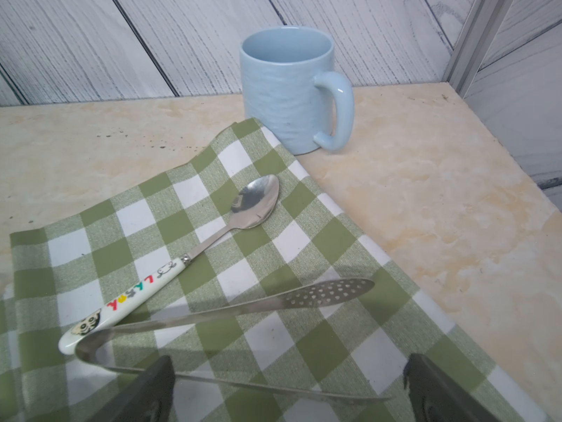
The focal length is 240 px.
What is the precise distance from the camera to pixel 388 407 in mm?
111

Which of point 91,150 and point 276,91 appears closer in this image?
point 276,91

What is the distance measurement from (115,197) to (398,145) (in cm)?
28.4

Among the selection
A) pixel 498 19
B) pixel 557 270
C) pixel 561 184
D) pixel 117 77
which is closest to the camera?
pixel 557 270

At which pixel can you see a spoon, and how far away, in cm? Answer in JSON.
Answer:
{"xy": [244, 208], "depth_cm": 19.3}

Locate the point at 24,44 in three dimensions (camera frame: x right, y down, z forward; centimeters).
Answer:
(-33.0, -19.9, 33.6)

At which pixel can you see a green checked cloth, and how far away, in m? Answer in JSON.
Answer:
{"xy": [288, 238], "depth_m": 0.177}

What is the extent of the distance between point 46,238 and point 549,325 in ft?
1.22

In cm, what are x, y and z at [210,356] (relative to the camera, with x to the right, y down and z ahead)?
(-4.2, 8.1, 13.9)

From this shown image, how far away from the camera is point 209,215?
0.653 feet

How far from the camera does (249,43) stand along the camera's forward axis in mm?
224

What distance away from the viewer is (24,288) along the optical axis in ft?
0.55

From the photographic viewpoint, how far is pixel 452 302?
15.7 centimetres

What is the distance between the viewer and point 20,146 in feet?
0.95

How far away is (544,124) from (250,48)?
331 millimetres

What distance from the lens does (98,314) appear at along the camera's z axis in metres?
0.15

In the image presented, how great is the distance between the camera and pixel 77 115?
329 millimetres

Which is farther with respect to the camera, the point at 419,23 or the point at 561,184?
the point at 419,23

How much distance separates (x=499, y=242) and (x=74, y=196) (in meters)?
0.39
